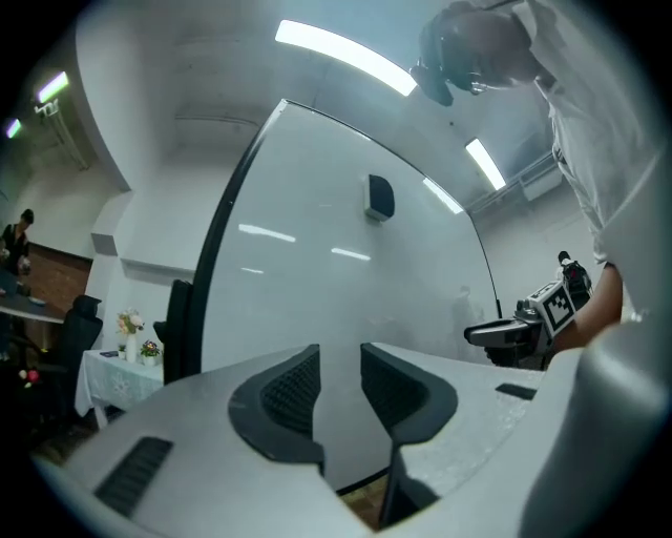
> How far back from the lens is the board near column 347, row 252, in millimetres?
That's 261 mm.
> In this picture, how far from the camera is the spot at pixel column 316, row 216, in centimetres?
25.4 cm or so.
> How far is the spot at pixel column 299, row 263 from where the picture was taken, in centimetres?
The camera is 21.6 cm from the spot at pixel column 299, row 263.
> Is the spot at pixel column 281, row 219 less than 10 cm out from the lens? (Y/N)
N
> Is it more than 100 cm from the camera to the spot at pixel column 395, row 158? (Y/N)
N
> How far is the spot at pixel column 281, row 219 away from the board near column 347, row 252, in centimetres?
It comes to 11.5 cm.
